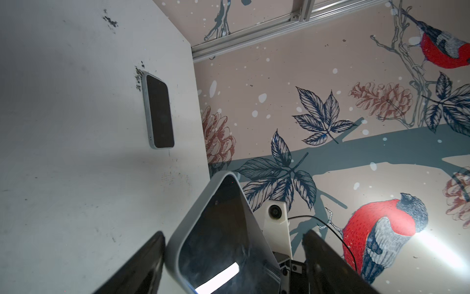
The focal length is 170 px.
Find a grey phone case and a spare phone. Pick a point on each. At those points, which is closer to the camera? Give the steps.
Grey phone case: at (193, 220), depth ≈ 8.7 cm
Spare phone: at (160, 114), depth ≈ 37.0 cm
Comparison: 8.7 < 37.0
Answer: grey phone case
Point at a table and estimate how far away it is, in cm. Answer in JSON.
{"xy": [76, 177], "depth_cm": 20.6}
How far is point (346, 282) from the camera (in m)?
0.061
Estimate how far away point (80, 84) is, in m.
0.226
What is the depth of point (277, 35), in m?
0.608
